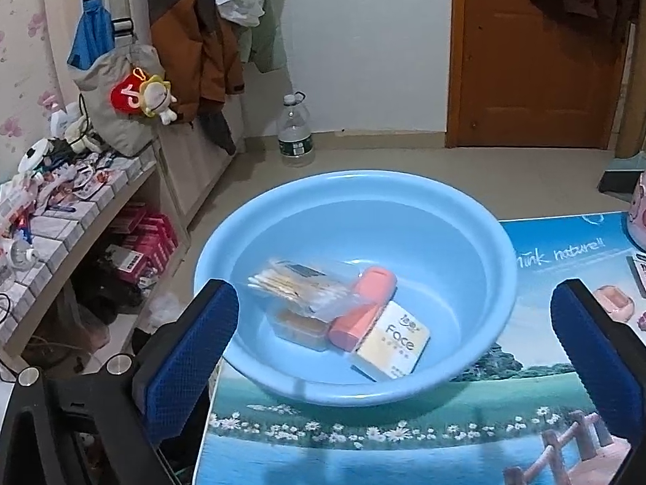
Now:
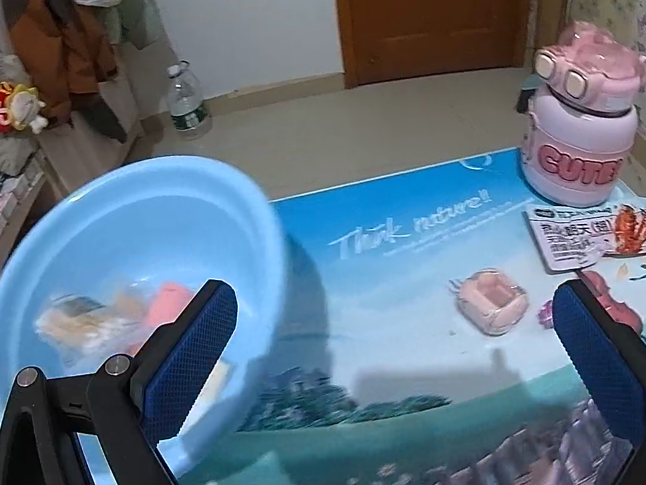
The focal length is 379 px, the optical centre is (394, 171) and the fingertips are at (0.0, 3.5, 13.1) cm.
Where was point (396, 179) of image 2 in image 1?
[538, 222]
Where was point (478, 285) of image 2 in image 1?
[604, 294]
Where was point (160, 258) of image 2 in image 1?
[358, 247]
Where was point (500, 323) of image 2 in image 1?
[620, 317]
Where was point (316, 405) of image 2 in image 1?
[492, 365]
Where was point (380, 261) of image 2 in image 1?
[532, 276]
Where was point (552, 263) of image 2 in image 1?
out of view
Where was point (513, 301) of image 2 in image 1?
[626, 306]
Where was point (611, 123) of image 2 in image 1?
out of view
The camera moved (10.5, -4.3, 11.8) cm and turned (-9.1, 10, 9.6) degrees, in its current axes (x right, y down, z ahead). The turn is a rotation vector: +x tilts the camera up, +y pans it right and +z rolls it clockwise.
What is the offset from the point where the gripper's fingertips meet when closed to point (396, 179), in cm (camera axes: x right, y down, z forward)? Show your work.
Same point in image 1: (538, 222)
Lens distortion: too large to triangulate
Estimated depth ~ 38.0 cm
Right of the camera = (x - centre x) * depth / focal length = (396 - 394) * 38.0 / 379 = 0.2 cm
Down from the camera = (y - centre y) * depth / focal length = (179 - 171) * 38.0 / 379 = 0.8 cm
Offset = (right, down, depth) - fingertips = (0.2, 0.8, 38.0) - (0.0, 3.5, 13.1) = (0.2, -2.7, 24.9) cm
Between the fingers? no
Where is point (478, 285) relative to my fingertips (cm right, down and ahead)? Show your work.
Same point in image 1: (604, 294)
Lens distortion: too large to triangulate
Estimated depth ~ 24.8 cm
Right of the camera ~ 5.8 cm
Down from the camera ~ 7.9 cm
Offset = (right, down, depth) - fingertips = (5.8, 7.9, 24.8) - (0.0, 3.5, 13.1) = (5.8, 4.4, 11.7) cm
Between the fingers? no
